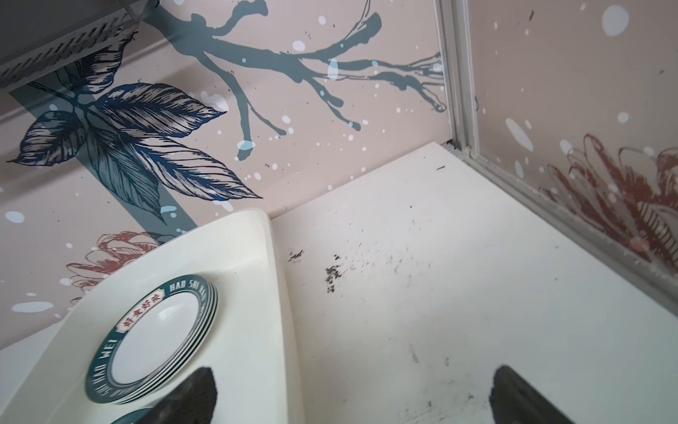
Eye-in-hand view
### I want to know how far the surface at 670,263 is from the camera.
27.7 centimetres or so.

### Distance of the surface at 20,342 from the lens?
Around 59.9 centimetres.

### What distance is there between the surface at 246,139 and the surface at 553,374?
Somewhere around 52.8 centimetres.

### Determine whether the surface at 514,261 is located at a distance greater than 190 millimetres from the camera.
Yes.

